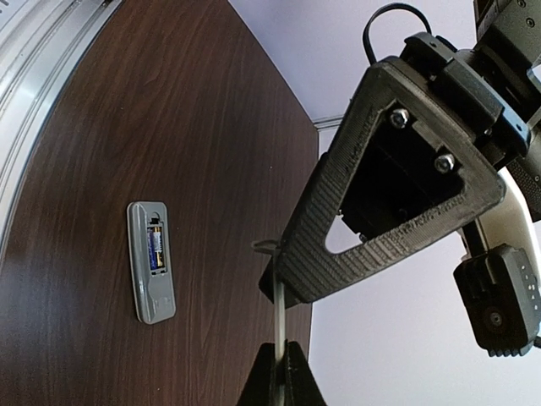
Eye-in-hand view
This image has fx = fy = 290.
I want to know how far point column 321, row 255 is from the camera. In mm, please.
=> about 78 mm
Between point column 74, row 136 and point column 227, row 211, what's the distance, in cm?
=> about 26.0 cm
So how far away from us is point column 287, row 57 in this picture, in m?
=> about 0.681 m
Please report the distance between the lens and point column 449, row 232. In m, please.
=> about 0.077 m
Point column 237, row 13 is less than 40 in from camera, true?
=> yes
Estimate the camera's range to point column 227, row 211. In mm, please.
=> about 443 mm
